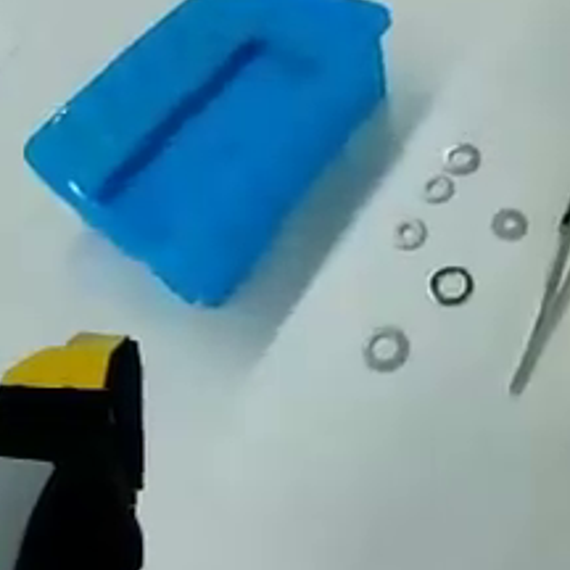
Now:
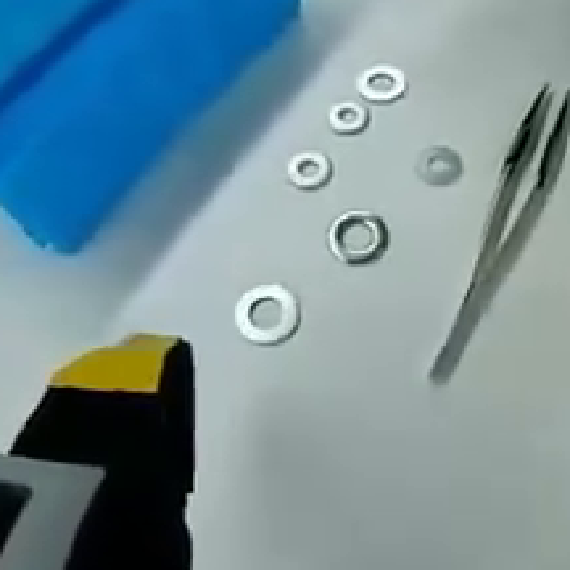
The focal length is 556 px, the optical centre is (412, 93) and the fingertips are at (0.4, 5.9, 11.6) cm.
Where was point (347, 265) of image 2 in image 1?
[442, 307]
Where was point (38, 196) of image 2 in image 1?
[180, 258]
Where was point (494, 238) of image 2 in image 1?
[554, 283]
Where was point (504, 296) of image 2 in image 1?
[562, 326]
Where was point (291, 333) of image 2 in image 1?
[402, 362]
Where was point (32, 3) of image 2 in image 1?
[150, 88]
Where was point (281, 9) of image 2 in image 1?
[370, 93]
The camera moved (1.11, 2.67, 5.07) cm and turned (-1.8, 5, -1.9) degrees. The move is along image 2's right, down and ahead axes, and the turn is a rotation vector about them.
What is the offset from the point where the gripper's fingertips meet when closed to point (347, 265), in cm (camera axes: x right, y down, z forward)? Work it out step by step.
Same point in image 1: (442, 307)
Lens distortion: too large to triangulate
Depth by eye ~ 16.6 cm
Right of the camera ~ -2.0 cm
Down from the camera ~ 5.3 cm
From the fingertips = (right, down, depth) - fingertips = (-2.0, 5.3, 16.6) - (0.4, 5.9, 11.6) = (-2.4, -0.6, 5.0) cm
Between the fingers? no
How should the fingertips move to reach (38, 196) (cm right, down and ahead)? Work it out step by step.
Same point in image 1: (180, 258)
Lens distortion: too large to triangulate
Depth by eye ~ 13.8 cm
Right of the camera ~ -11.3 cm
Down from the camera ~ 3.1 cm
From the fingertips = (right, down, depth) - fingertips = (-11.3, 3.1, 13.8) - (0.4, 5.9, 11.6) = (-11.7, -2.8, 2.2) cm
Between the fingers? no
